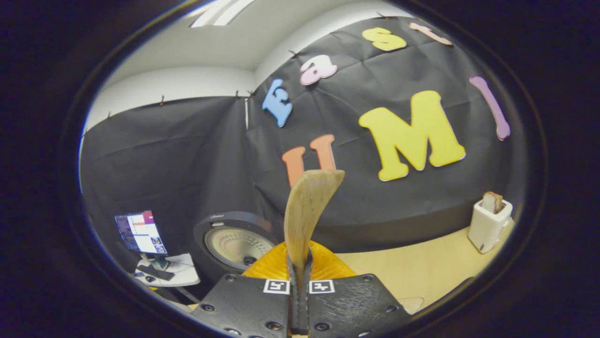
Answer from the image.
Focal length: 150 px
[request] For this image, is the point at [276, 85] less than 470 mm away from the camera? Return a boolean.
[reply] False
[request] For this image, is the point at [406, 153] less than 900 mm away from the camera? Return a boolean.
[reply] True
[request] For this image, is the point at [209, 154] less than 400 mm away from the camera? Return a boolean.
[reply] False
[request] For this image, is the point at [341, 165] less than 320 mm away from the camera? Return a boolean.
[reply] False
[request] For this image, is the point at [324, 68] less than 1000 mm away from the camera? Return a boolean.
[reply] True
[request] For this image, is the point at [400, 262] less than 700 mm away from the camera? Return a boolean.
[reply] True
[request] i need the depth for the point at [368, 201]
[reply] Close to 593 mm.
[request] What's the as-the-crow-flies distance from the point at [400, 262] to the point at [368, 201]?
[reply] About 326 mm apart.
